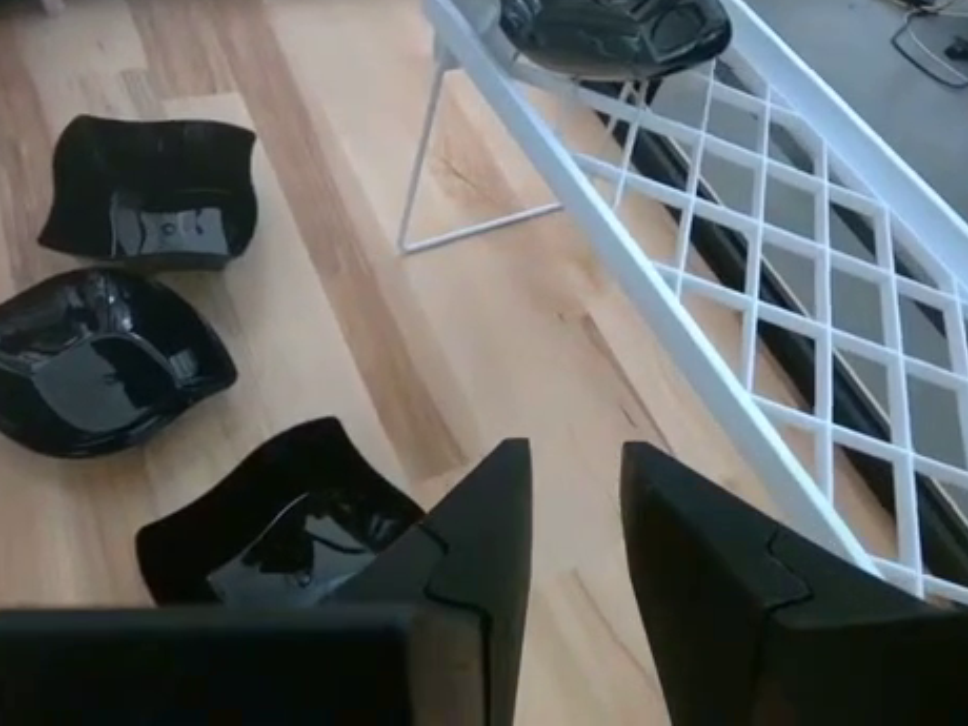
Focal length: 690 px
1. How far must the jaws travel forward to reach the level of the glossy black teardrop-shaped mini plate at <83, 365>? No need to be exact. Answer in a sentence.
Along the tool axis, the glossy black teardrop-shaped mini plate at <83, 365> sits beyond the tool tip by 0.16 meters.
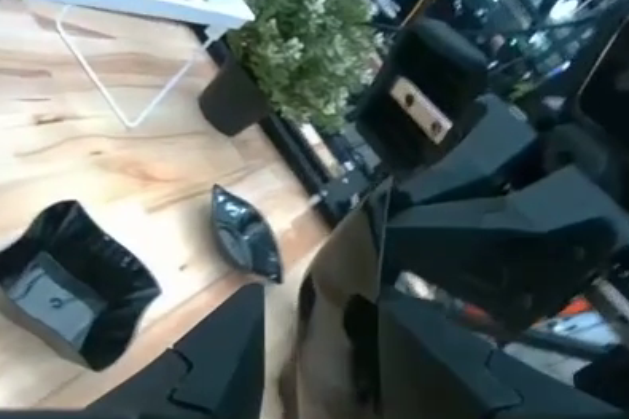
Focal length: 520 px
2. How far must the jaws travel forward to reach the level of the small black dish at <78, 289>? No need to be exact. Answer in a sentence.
Along the tool axis, the small black dish at <78, 289> sits beyond the tool tip by 0.21 meters.
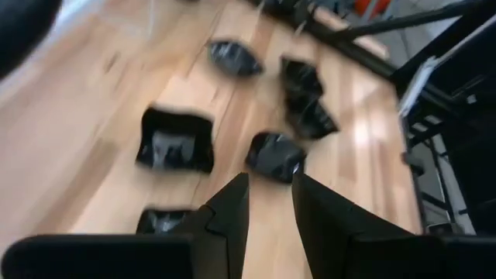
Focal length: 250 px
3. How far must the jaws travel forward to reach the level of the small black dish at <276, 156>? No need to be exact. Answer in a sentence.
Along the tool axis, the small black dish at <276, 156> sits beyond the tool tip by 0.24 meters.
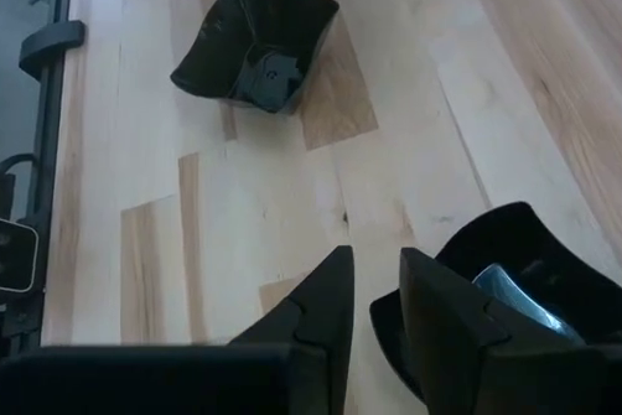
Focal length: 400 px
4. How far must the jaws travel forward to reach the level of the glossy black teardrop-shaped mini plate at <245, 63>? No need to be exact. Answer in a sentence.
Along the tool axis, the glossy black teardrop-shaped mini plate at <245, 63> sits beyond the tool tip by 0.17 meters.
